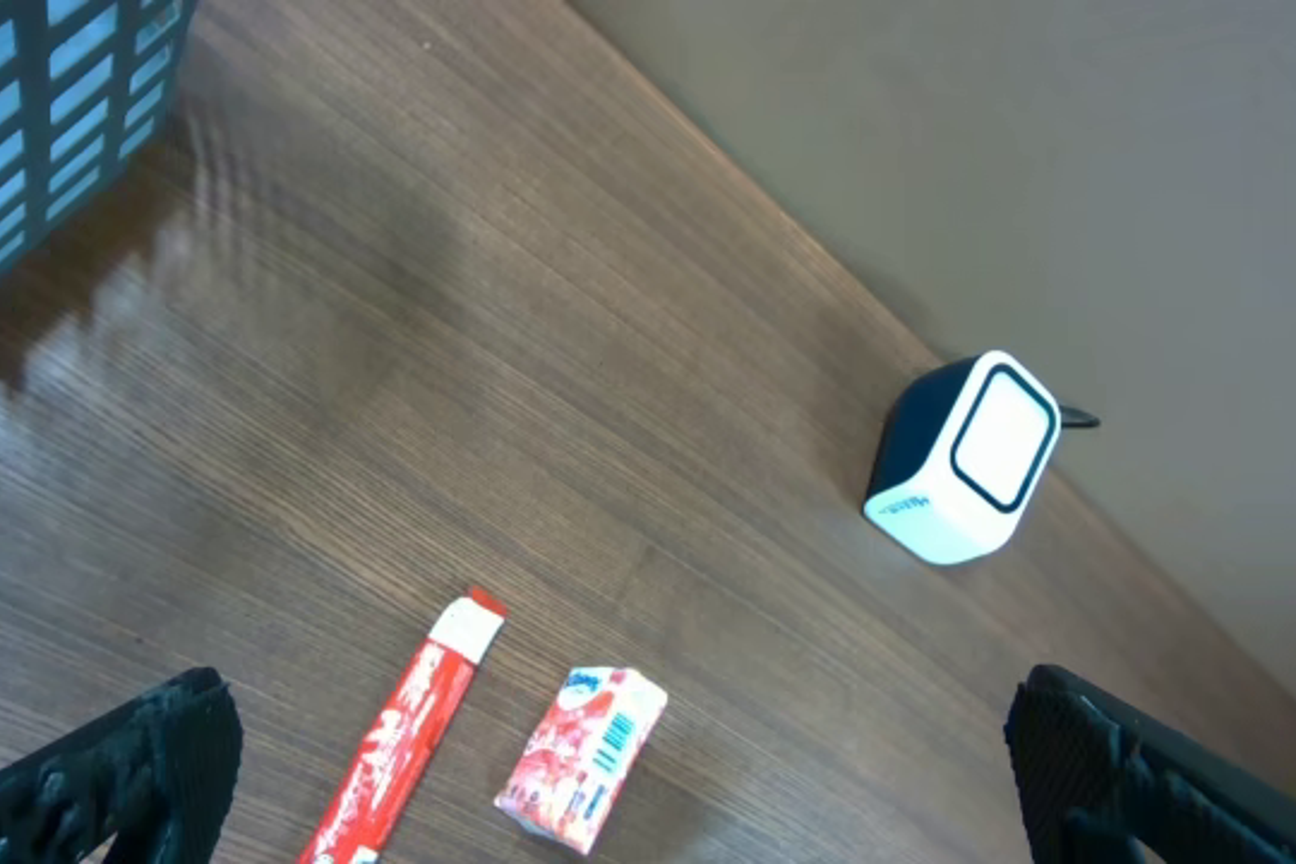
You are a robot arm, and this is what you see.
**Question:** Which way, left or right, should the long red packet near (411, 723) be pushed, as seen from the camera, to bring it to the middle of the picture?
**Answer:** right

**Question:** Would shifting the long red packet near (411, 723) to the left, in the camera's view, reduce its clearance from the white barcode scanner?
**Answer:** no

**Question:** A horizontal line sweeps up the photo from the bottom edge. Which of the long red packet near (411, 723) or the white barcode scanner does it touch first?
**Answer:** the long red packet

